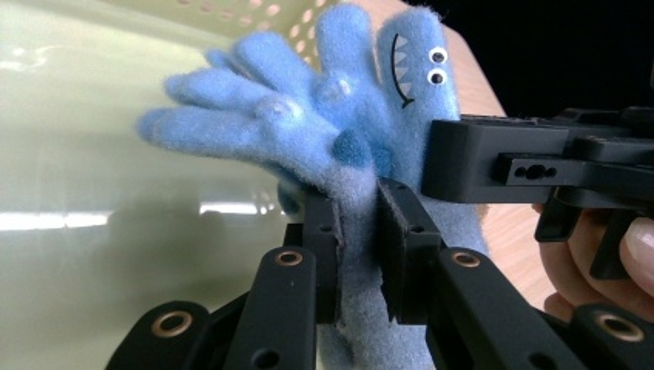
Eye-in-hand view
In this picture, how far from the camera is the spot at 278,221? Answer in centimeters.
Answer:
It's roughly 21.7 cm from the lens.
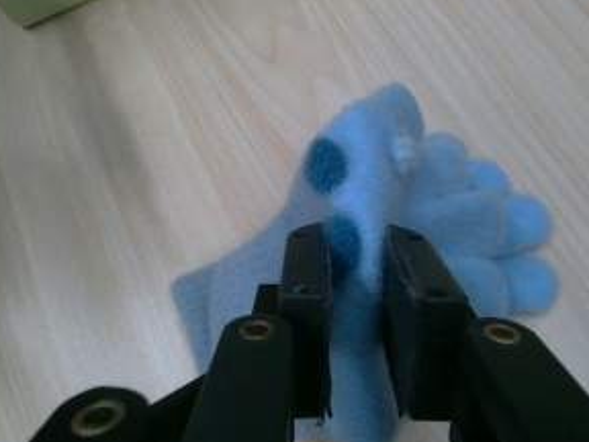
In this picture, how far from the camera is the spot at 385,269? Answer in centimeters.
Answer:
It's roughly 9.1 cm from the lens.
